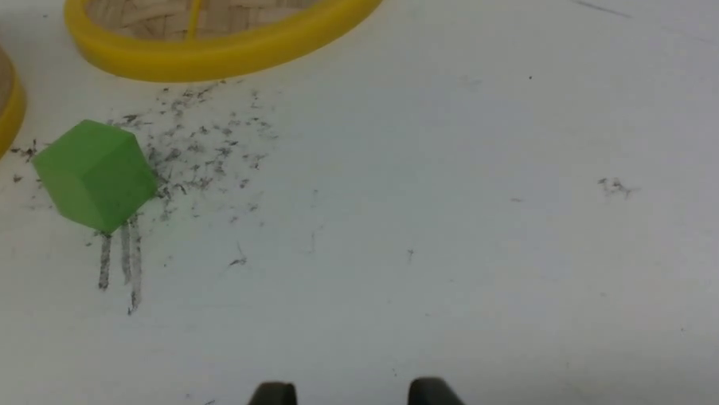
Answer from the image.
The real-world distance between the point at 117,391 and the point at 177,117 is approximately 18 centimetres.
The estimated depth of the point at 690,167 from the camera is 31 centimetres.
The vector from the point at 618,186 to the point at 690,167 has a length of 3 centimetres.
The segment joining the point at 671,171 and the point at 621,161 has a length of 2 centimetres.
Measured from the camera, the point at 621,161 is 32 centimetres away.
In this image, the depth of the point at 618,186 is roughly 31 centimetres.
